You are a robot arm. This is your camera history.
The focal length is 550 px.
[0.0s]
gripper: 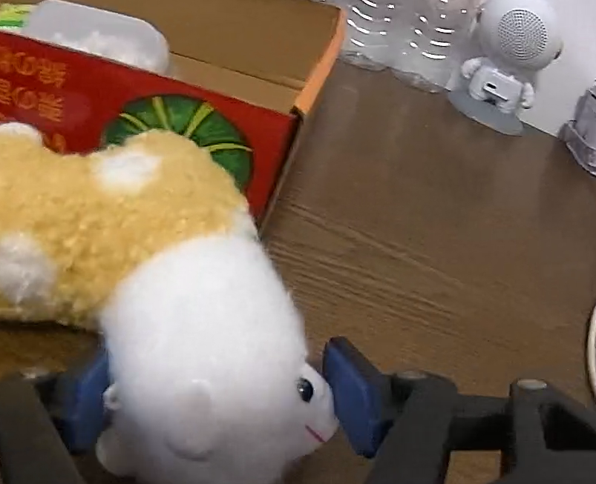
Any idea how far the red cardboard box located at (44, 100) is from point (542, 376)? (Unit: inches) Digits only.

9.4

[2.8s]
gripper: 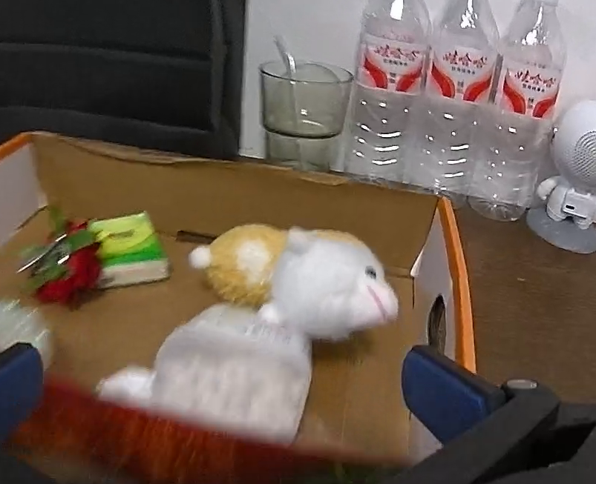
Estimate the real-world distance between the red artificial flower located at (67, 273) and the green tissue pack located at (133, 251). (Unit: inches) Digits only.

2.1

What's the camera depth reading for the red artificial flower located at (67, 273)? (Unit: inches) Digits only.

12.7

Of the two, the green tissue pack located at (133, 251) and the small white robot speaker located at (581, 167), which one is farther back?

small white robot speaker

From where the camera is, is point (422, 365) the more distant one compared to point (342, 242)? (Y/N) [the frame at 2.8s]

N

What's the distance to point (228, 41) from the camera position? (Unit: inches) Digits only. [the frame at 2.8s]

18.0

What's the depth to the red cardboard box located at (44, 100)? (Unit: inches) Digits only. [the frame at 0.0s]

7.5

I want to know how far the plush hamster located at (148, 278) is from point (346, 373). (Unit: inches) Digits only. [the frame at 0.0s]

2.0

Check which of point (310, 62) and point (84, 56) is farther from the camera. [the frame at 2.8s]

point (310, 62)

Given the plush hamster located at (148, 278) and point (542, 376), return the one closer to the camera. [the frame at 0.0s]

plush hamster located at (148, 278)

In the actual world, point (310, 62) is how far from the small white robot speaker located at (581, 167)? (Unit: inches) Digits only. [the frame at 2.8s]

11.1

